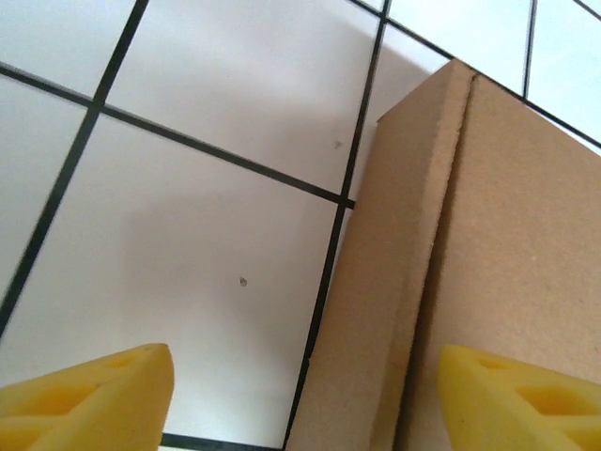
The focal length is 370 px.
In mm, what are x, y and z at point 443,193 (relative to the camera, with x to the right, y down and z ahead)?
(44, -11, 113)

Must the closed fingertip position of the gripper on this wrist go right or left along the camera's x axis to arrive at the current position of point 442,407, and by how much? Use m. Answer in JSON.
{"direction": "right", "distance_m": 0.035}

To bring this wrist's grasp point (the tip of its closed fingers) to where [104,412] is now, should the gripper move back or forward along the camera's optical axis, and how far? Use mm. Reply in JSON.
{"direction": "back", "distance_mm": 30}

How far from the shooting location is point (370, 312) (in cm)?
11.4

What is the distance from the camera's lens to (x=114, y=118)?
0.426 feet

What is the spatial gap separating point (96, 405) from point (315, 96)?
139 millimetres

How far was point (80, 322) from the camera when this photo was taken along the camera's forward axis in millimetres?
116

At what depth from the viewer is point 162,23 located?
0.14 metres

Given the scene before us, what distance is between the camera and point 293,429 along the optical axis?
5.26 inches

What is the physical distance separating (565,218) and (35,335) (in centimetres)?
17.9

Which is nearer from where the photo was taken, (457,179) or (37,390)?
(37,390)

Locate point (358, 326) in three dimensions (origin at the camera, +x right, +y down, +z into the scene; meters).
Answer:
(0.019, 0.031, 0.117)

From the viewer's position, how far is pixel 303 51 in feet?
0.54

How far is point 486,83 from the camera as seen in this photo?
4.97 inches

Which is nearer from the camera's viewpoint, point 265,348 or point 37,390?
point 37,390

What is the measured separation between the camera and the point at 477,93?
0.406 ft

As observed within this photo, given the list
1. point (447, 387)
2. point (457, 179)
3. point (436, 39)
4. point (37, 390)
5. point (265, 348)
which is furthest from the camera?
point (436, 39)

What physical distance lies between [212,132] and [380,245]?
0.249 ft

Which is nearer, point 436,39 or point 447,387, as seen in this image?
point 447,387

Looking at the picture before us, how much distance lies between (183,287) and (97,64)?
0.09 metres

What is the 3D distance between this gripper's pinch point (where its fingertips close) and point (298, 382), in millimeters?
52

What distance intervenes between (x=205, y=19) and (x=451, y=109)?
102 millimetres

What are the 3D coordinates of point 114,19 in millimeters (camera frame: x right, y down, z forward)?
(-68, -76, 135)

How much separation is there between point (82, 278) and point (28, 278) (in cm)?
1.5

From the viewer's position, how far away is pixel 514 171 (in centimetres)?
12.4

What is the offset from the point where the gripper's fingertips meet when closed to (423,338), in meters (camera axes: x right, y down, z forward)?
(0.031, -0.005, 0.004)

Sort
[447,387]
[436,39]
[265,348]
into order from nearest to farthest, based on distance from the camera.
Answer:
1. [447,387]
2. [265,348]
3. [436,39]
